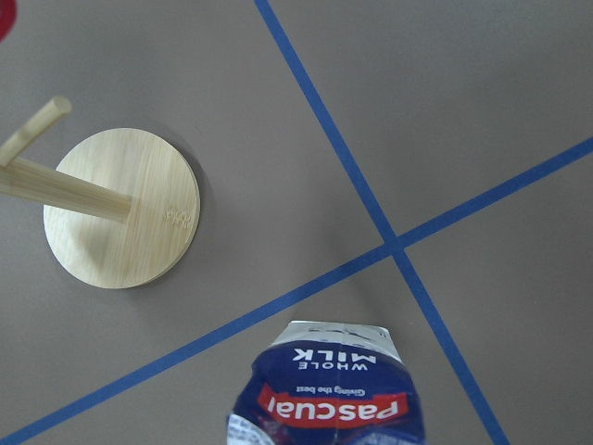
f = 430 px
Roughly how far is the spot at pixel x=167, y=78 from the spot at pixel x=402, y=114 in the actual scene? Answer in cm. Roughly 18.6 cm
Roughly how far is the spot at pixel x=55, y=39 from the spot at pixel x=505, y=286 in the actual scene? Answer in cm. Roughly 40.2 cm
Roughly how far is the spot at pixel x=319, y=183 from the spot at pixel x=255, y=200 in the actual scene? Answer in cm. Roughly 5.0 cm
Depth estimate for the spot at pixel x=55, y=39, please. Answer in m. Roughly 0.356 m
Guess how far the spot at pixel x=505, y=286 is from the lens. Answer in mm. Roughly 302 mm
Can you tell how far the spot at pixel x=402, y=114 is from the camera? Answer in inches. Roughly 12.6 in
